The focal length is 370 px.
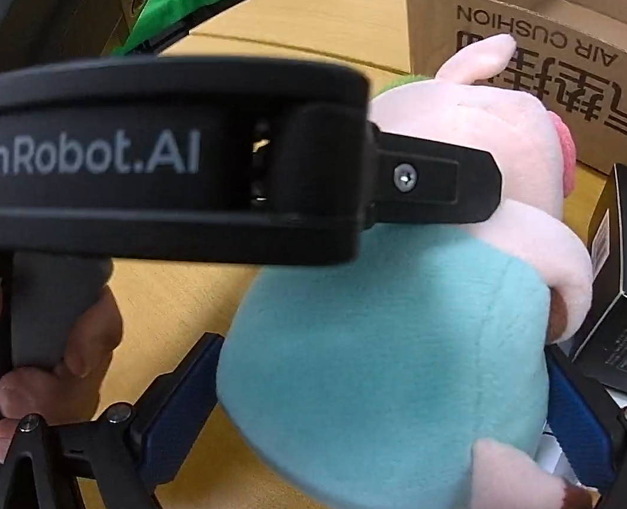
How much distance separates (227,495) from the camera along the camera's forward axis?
13.2 centimetres

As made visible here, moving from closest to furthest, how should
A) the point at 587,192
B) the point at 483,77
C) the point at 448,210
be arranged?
the point at 448,210 → the point at 483,77 → the point at 587,192

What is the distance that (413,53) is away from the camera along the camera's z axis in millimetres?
214

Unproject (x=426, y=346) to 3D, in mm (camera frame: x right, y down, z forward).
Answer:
(25, 21, 77)

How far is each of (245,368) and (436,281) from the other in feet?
0.179

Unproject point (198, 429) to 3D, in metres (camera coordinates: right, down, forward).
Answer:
(-0.035, 0.050, 0.092)

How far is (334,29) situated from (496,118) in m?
0.318

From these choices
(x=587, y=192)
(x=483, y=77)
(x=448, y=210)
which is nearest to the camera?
(x=448, y=210)

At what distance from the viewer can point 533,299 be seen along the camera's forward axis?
77 mm

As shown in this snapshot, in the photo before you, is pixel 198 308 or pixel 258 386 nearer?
pixel 258 386

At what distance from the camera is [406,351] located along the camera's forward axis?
7.8 centimetres

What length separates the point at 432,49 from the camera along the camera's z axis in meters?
0.201

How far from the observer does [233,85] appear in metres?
0.038

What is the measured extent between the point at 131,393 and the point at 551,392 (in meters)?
0.192

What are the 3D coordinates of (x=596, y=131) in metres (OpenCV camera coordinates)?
(0.158, -0.069, 0.151)

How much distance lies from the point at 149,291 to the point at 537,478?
208 mm

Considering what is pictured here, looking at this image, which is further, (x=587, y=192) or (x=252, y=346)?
(x=587, y=192)

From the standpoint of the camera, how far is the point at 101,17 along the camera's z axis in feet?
0.249

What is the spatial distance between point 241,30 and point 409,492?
1.606 ft

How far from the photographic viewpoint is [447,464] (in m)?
0.071

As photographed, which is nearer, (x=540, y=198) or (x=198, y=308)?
(x=540, y=198)

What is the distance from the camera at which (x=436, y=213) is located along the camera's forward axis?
0.075m

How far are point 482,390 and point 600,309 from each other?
0.062 metres
